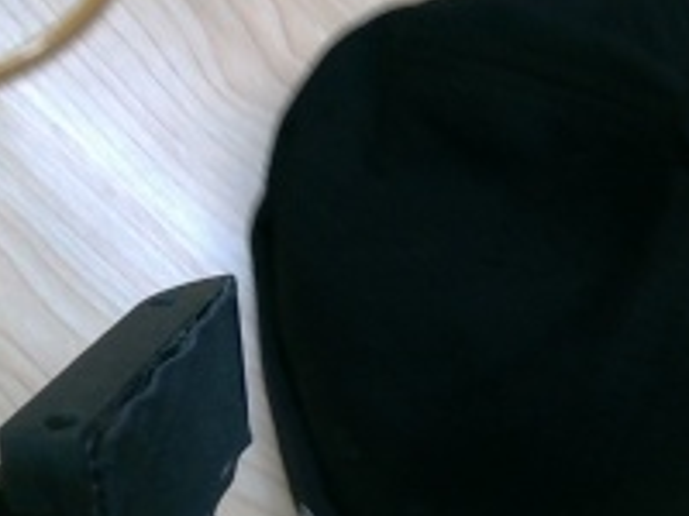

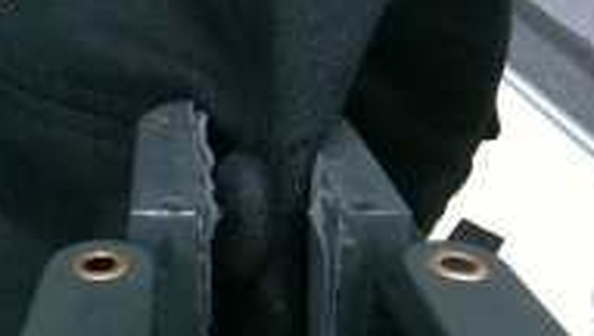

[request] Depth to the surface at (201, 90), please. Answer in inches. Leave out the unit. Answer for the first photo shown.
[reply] 9.9
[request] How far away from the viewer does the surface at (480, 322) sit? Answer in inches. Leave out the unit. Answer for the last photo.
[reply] 2.6
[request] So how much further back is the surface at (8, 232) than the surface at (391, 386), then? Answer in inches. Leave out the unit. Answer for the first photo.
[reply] 1.4
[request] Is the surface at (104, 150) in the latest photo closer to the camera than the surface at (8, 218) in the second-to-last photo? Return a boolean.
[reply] true
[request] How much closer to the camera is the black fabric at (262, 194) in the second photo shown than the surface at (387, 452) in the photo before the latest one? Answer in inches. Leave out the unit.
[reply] 4.0
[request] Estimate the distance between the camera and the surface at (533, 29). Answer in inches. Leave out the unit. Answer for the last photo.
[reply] 61.5
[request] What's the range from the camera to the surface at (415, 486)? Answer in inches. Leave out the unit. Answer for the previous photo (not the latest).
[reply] 7.6
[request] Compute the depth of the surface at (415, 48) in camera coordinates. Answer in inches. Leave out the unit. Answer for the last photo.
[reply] 6.5
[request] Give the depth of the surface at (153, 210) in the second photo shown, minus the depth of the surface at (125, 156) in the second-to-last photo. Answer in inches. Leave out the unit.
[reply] -6.4
